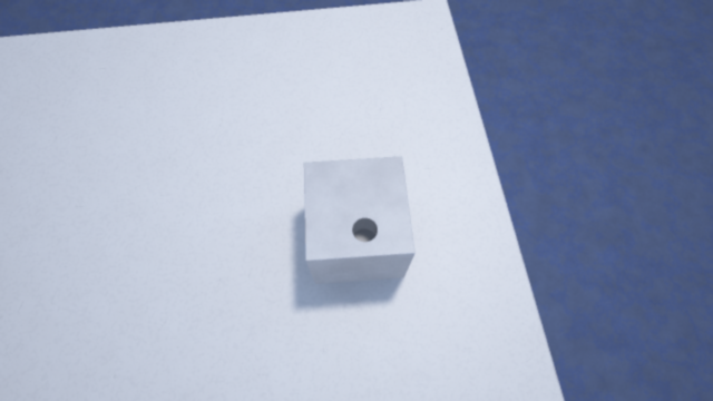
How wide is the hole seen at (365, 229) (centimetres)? approximately 2 cm
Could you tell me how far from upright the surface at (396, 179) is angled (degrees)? approximately 90°
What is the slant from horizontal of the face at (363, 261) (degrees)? approximately 89°
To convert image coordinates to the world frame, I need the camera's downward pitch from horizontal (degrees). approximately 66°
